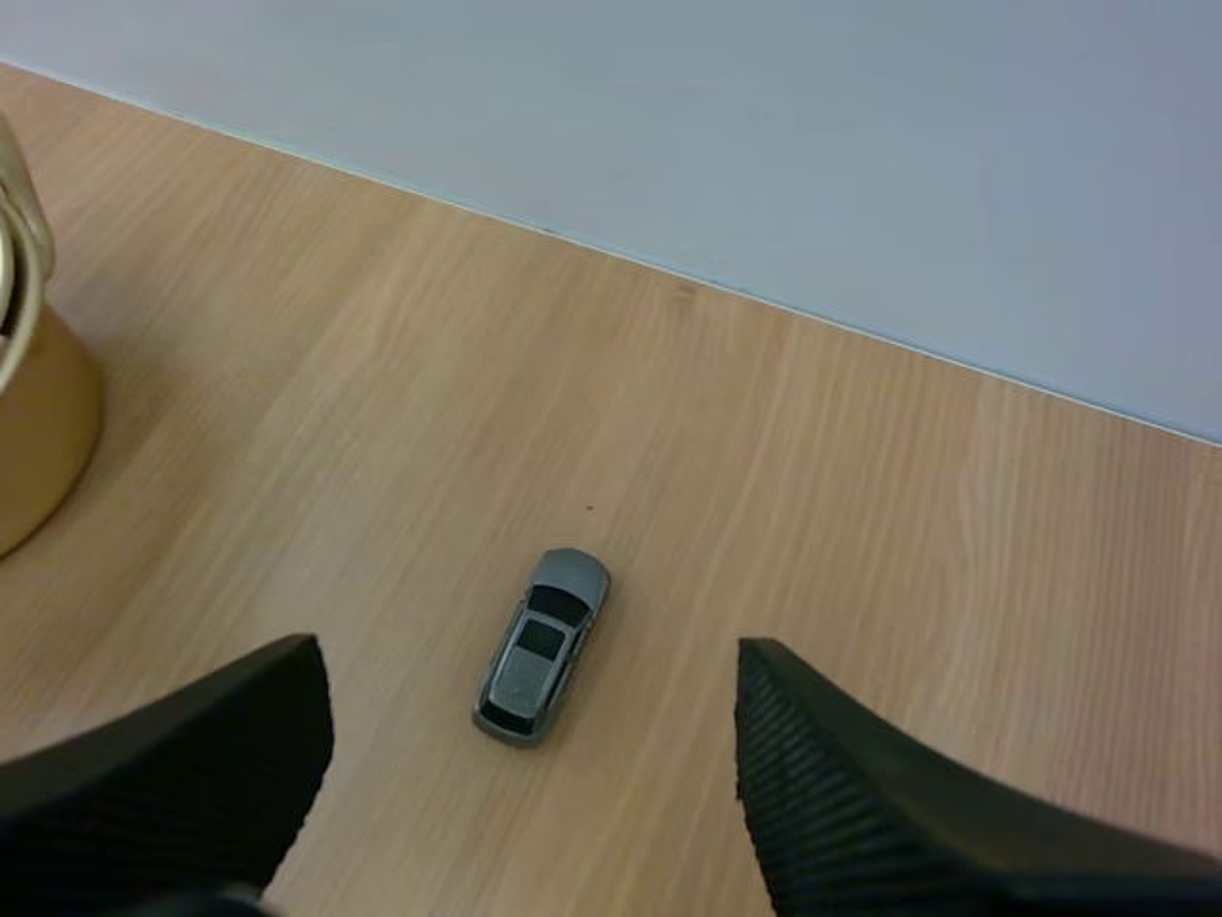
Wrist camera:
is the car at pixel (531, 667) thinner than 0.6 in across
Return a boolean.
False
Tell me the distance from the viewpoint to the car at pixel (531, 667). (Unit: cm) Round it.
23 cm or so.
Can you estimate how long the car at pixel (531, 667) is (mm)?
My estimate is 66 mm.
